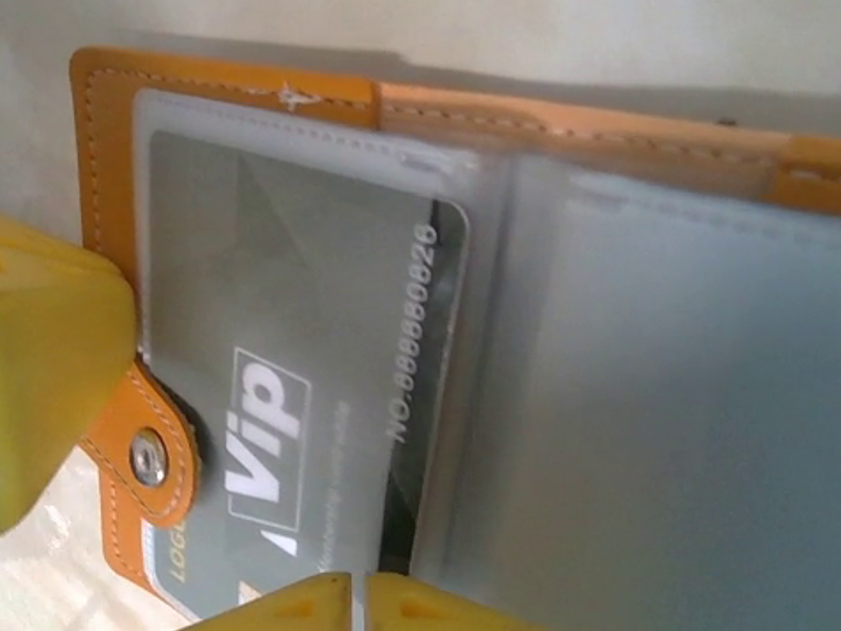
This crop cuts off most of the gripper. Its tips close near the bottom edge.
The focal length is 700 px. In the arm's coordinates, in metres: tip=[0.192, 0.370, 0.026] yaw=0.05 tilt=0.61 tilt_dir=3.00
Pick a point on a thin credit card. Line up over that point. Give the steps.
Thin credit card: pixel (303, 283)
Spot straight below the gripper: (396, 568)
Offset right in the image ≈ -0.013 m
Offset up in the image ≈ 0.041 m
Image right, in the arm's axes = (cos(yaw), sin(yaw)) = (cos(0.05), sin(0.05)) = (0.999, 0.050)
Image up, in the arm's axes = (-sin(yaw), cos(yaw)) = (-0.050, 0.999)
Move = offset right * image right + offset up * image up = -0.013 * (0.999, 0.050) + 0.041 * (-0.050, 0.999) = (-0.015, 0.040) m
Target = tip + move = (0.192, 0.370) + (-0.015, 0.040) = (0.177, 0.410) m
Length of the move = sqrt((-0.015)^2 + 0.040^2) = 0.043 m
Lined up before moving (within 0.02 m)? 0.043 >= 0.02, so no
